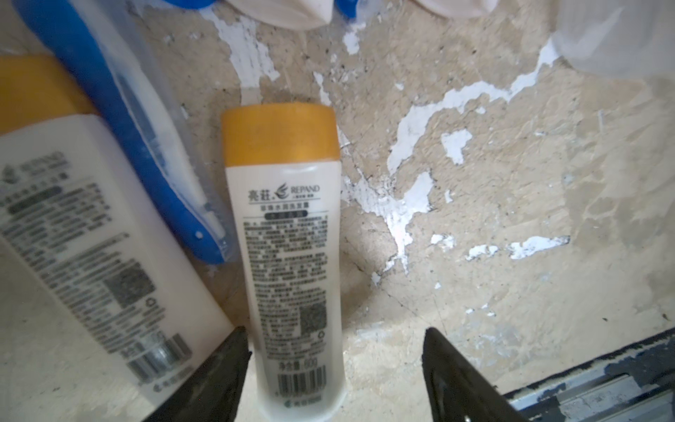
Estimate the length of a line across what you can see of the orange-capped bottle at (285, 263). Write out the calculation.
True span ≈ 3.5 cm
Edge pixels: (244, 267), (339, 258)
Apparent span = √((339 - 244)² + (267 - 258)²) = 95 px
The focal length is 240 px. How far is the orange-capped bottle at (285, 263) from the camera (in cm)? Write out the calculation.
Distance from the camera = focal length · true span / apparent span = 240 · 3.5 / 95 = 8.8 cm
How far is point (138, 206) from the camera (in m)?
0.084
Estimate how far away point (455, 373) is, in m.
0.071
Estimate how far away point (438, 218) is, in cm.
12.1
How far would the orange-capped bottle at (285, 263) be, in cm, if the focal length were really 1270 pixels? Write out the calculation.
Distance from the camera = focal length · true span / apparent span = 1270 · 3.5 / 95 = 46.8 cm
